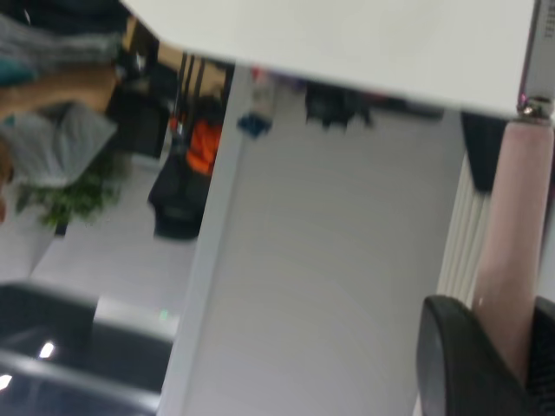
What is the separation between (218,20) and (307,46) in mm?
85

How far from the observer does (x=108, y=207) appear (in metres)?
4.07

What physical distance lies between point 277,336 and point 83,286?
2989 millimetres

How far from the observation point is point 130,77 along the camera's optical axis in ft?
5.20

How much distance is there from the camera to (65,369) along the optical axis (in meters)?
4.11

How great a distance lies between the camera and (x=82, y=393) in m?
4.06

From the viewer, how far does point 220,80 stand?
3301 millimetres

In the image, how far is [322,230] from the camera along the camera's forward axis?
1519 mm

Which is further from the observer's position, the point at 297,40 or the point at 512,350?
the point at 297,40

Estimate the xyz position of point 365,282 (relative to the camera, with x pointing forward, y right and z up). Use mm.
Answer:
(1492, 231, -193)

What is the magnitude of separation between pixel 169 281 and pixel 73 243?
0.84m

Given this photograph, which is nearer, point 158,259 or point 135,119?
point 135,119

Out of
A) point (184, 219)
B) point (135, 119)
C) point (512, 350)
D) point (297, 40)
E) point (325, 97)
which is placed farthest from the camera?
point (184, 219)

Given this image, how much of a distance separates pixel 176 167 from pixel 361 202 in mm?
2244

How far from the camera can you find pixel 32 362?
13.663ft

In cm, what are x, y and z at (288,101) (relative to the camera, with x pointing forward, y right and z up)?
(153.8, 1.5, 32.7)

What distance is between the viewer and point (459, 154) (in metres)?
1.45

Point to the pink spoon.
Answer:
[512, 251]
